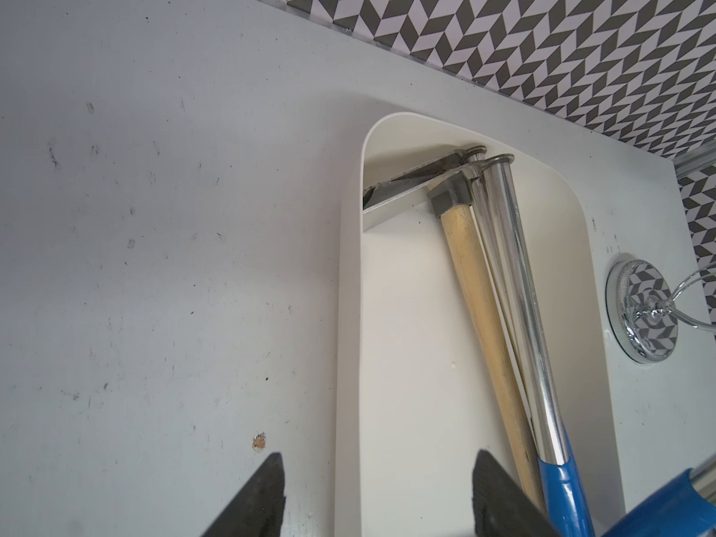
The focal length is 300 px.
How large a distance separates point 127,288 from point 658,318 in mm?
663

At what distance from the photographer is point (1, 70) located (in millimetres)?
215

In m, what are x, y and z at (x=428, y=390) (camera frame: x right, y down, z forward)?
(0.070, 0.112, 0.292)

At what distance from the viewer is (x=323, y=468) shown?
238 mm

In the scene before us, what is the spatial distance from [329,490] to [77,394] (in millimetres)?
189

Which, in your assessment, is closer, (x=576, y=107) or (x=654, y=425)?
(x=654, y=425)

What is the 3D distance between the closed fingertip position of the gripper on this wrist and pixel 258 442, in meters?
0.167

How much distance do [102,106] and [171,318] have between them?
0.546 ft

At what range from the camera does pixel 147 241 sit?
226mm

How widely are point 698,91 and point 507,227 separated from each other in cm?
54.3

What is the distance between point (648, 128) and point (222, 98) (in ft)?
2.430

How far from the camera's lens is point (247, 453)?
0.722 feet

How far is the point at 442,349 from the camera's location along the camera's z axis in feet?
1.015

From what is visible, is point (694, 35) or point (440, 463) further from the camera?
point (694, 35)

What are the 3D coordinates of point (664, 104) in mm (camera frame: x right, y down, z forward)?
(521, -262, 528)

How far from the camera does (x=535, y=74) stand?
455 millimetres

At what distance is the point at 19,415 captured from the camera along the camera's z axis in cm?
17.7

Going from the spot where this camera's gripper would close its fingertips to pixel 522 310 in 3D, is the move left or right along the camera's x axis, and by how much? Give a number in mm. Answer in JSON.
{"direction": "right", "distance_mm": 146}

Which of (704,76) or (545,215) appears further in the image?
(704,76)

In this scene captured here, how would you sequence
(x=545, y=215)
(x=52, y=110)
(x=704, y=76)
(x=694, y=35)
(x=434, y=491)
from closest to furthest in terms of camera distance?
(x=52, y=110) < (x=434, y=491) < (x=545, y=215) < (x=694, y=35) < (x=704, y=76)

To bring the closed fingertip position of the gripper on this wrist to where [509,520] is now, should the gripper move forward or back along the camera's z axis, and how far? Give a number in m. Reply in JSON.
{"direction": "back", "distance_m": 0.029}

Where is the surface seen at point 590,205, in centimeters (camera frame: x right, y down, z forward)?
(37.3, -9.4, 49.3)

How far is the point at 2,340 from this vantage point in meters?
0.181

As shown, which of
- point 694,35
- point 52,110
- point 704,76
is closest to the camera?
point 52,110

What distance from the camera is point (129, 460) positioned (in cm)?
19.2

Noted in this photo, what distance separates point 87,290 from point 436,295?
0.972ft

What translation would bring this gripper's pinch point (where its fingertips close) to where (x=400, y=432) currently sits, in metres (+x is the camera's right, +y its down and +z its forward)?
(0.040, 0.087, 0.177)
